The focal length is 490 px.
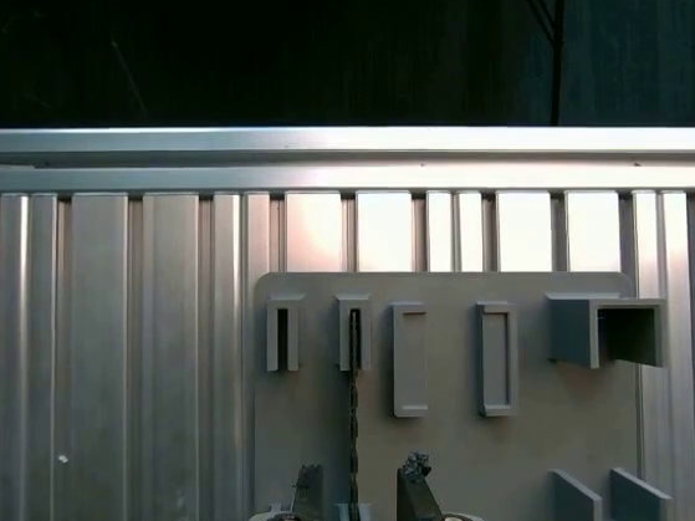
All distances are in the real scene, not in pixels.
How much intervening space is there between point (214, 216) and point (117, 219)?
2.12 inches

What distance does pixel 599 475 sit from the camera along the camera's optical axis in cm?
26.8

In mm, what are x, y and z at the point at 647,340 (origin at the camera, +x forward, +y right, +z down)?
(244, 147, 39)

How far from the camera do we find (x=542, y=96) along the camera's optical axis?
44.91 inches

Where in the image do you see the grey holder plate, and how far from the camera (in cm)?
(453, 470), 26.4 cm

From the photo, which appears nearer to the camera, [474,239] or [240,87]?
[474,239]

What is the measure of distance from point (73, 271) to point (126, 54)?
1.003 m

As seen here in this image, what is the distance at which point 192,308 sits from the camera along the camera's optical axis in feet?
0.876

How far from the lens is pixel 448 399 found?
0.266m

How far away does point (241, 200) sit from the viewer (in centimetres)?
27.5

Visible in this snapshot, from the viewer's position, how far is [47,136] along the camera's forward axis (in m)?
0.269

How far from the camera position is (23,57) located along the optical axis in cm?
107.0

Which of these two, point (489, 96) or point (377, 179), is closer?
point (377, 179)

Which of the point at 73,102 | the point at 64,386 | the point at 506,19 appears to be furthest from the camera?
the point at 506,19

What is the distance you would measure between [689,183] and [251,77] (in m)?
0.976

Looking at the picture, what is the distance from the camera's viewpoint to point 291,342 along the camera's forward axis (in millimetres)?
242

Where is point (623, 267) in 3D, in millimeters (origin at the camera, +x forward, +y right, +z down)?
(285, 157, 4)

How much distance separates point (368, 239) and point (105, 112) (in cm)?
101.9
